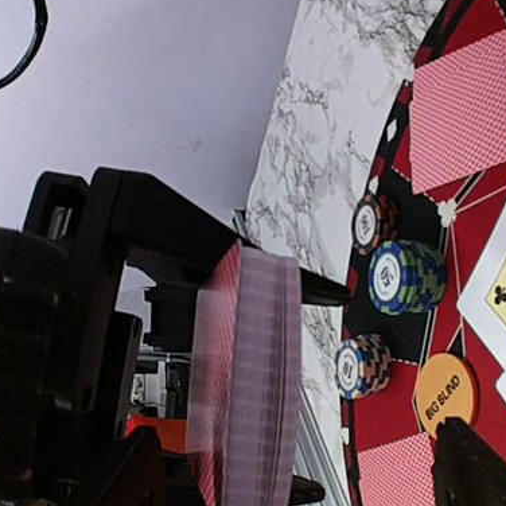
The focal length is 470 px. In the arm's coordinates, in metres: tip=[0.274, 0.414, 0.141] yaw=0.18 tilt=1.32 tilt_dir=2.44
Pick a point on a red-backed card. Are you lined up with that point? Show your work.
Red-backed card: pixel (462, 135)
Going straight down, the gripper lands at: (299, 448)
Error right in the image ~ -0.059 m (measured in the arm's xy plane; from this camera angle, the point appears right of the landing spot)
Error up in the image ~ 0.144 m
Image right, in the arm's axes = (cos(yaw), sin(yaw)) = (cos(0.18), sin(0.18)) = (0.984, 0.179)
Image up, in the arm's axes = (-sin(yaw), cos(yaw)) = (-0.179, 0.984)
Move = error right * image right + error up * image up = -0.059 * (0.984, 0.179) + 0.144 * (-0.179, 0.984) = (-0.084, 0.131) m
Target = tip + move = (0.274, 0.414) + (-0.084, 0.131) = (0.190, 0.545) m
Length of the move = sqrt((-0.084)**2 + 0.131**2) = 0.156 m
Lined up (within 0.02 m)? 0.156 >= 0.02, so no
